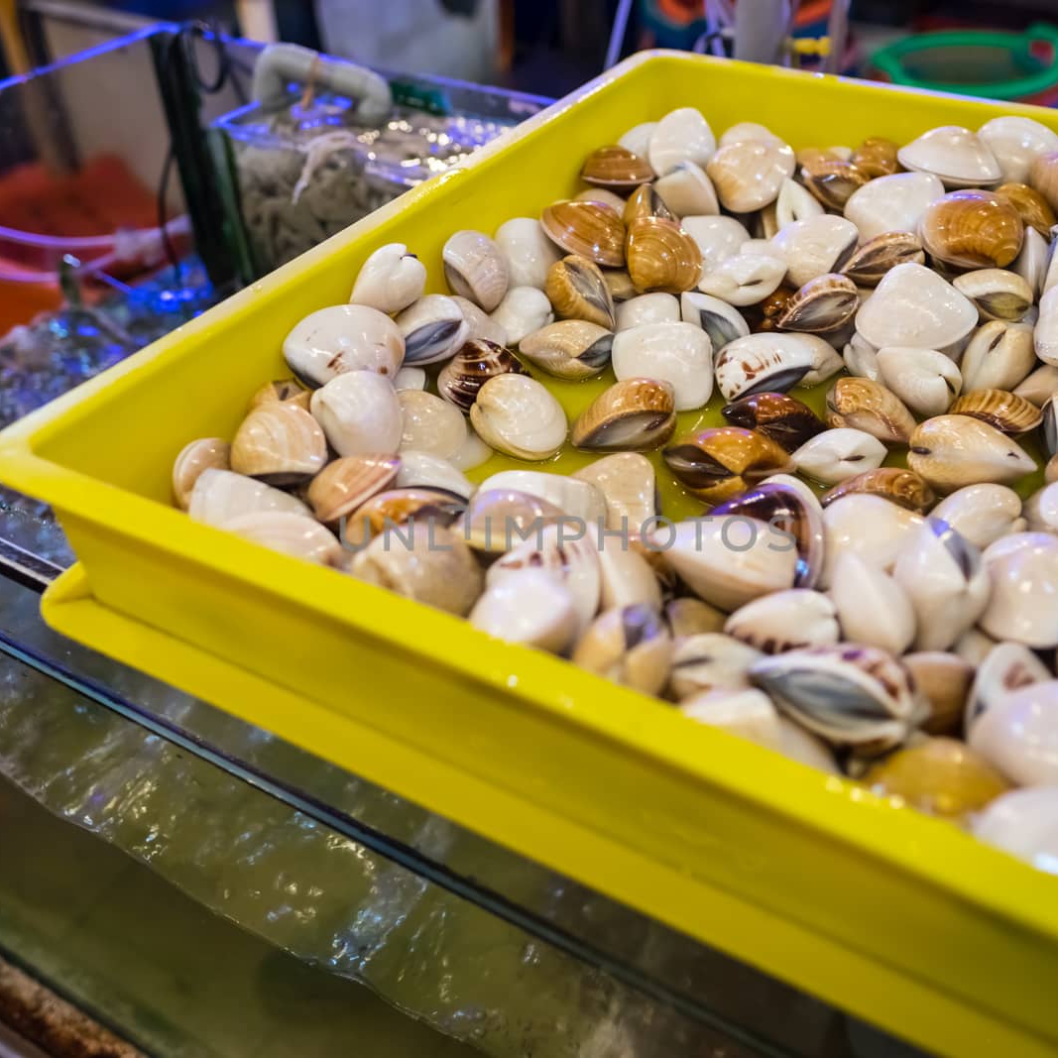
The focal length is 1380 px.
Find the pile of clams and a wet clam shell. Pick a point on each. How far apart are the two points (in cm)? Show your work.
Pile of clams: pixel (839, 473), depth: about 50.8 cm
Wet clam shell: pixel (844, 695), depth: about 37.4 cm
Gap in the image plane: about 7.1 cm
Depth gap = 50.8 - 37.4 = 13.4 cm
Total distance = sqrt(gap in the image plane^2 + depth gap^2) = sqrt(7.1^2 + 13.4^2) = 15.2 cm
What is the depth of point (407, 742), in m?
0.403
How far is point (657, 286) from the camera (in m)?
0.589
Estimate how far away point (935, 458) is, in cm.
49.9
